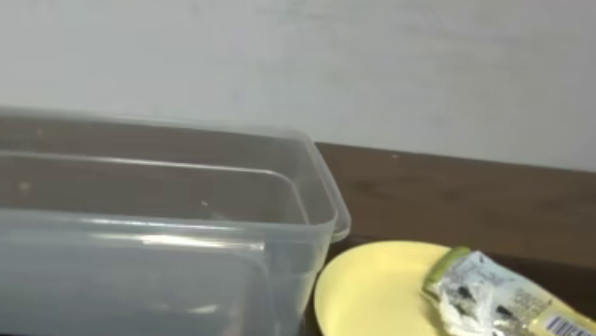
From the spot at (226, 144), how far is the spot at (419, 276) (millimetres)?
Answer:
approx. 178 millimetres
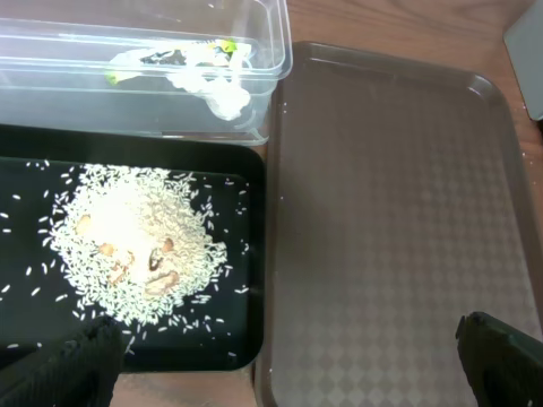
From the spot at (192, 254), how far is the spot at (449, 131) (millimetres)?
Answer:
approx. 328 millimetres
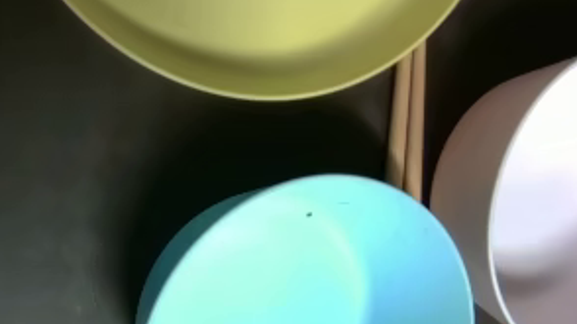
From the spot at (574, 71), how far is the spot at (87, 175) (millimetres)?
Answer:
approx. 183 millimetres
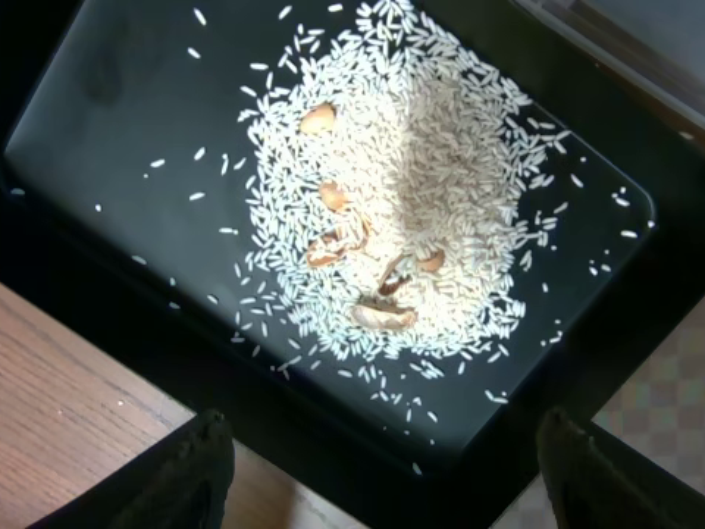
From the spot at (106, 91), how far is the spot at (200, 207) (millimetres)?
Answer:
approx. 61 millimetres
